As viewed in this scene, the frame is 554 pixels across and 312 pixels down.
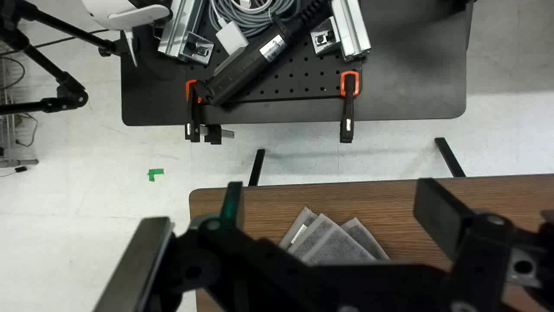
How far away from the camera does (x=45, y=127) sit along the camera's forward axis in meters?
1.550

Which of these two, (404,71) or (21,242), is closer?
(404,71)

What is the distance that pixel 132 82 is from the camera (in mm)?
613

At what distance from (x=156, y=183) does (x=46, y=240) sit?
67.2cm

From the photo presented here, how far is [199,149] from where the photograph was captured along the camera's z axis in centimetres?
137.2

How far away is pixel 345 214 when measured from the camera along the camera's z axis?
526mm

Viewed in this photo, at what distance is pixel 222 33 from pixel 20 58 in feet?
5.345

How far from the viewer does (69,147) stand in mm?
1527

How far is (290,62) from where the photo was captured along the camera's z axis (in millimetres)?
545

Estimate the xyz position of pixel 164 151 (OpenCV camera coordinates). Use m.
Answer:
(-0.508, -0.027, 1.414)

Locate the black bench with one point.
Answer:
[411,69]

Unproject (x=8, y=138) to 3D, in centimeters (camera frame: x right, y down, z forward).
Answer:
(-130.7, -9.0, 154.0)

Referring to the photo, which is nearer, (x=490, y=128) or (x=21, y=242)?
(x=490, y=128)

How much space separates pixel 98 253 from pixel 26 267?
0.423 meters

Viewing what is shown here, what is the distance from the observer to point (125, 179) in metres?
1.462

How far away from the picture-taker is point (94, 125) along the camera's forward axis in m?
1.496

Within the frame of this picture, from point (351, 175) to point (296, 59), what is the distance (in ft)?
2.501

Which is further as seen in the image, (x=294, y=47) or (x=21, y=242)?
(x=21, y=242)
